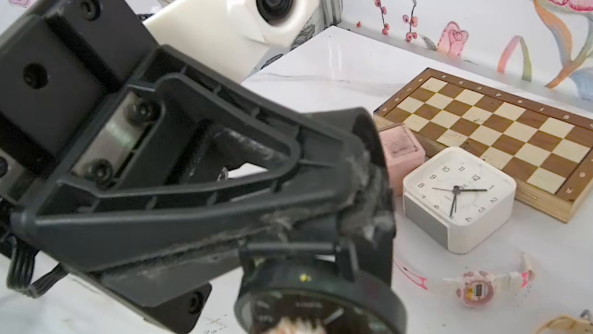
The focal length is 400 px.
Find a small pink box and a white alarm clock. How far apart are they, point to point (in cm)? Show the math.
Small pink box: at (405, 155), depth ≈ 44.1 cm
White alarm clock: at (457, 193), depth ≈ 41.2 cm
Difference in the image plane ≈ 5.7 cm
Depth difference = 44.1 - 41.2 = 2.9 cm
Distance = √(difference in the image plane² + depth difference²) = √(5.7² + 2.9²) = 6.4 cm
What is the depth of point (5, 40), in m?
0.102
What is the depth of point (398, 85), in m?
0.624
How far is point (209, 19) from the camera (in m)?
0.154
